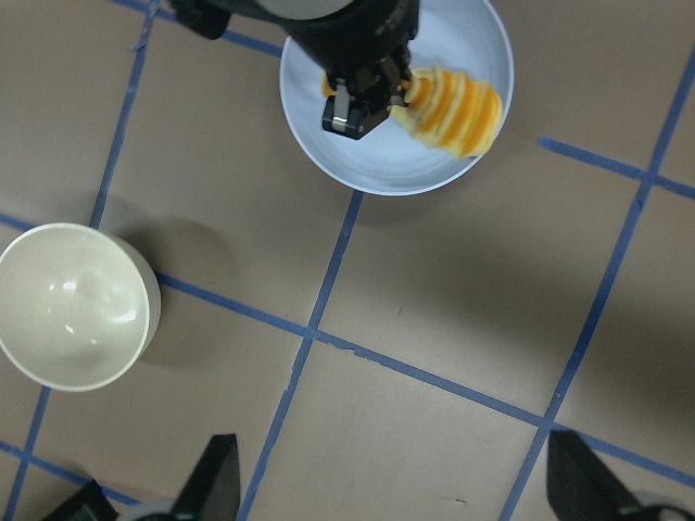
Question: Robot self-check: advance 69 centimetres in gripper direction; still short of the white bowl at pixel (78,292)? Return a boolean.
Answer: False

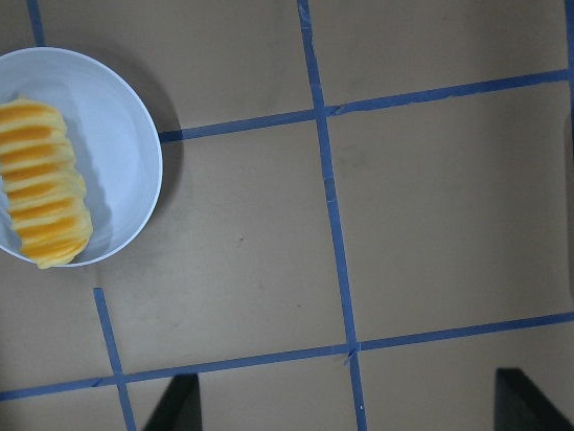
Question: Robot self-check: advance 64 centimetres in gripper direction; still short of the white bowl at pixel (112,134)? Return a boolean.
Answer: False

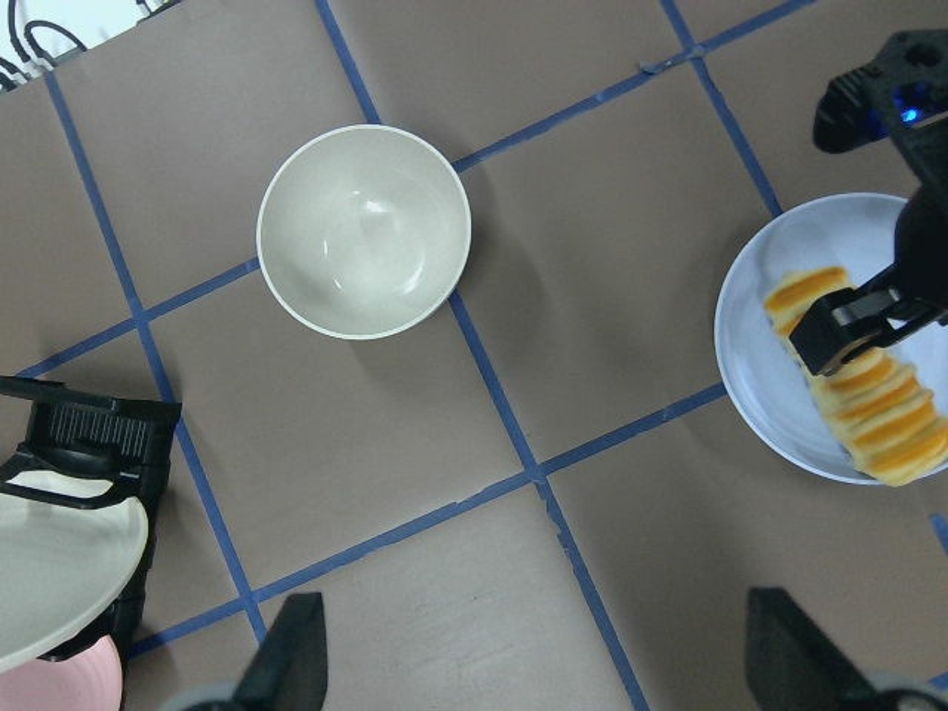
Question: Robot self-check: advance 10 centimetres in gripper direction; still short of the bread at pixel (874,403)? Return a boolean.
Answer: True

